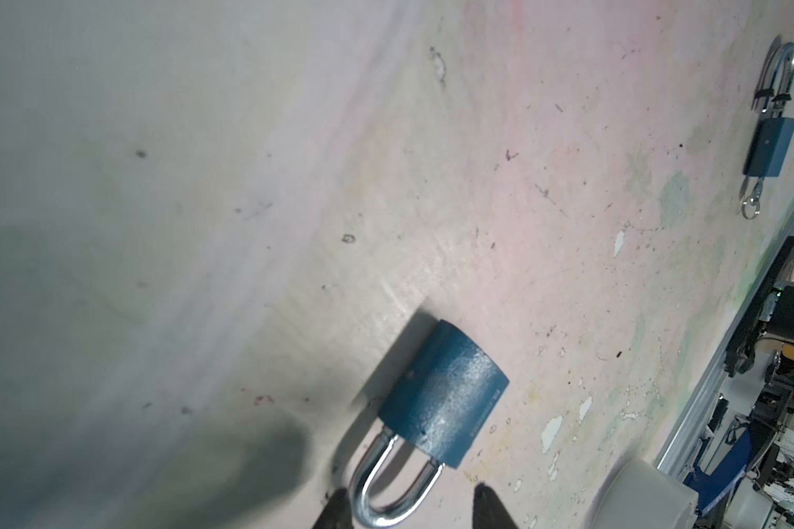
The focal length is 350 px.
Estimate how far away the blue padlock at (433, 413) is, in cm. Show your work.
Actual size ≈ 6.3 cm
Edge pixels: (364, 525), (476, 344)
Size in pixels = √((476 − 364)² + (525 − 344)²) = 213 px
Depth = focal length × actual size ÷ size in pixels = 350 × 6.3 ÷ 213 = 10.4 cm
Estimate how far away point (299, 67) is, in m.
0.072
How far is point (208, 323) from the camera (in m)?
0.075
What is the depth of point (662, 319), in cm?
25.5
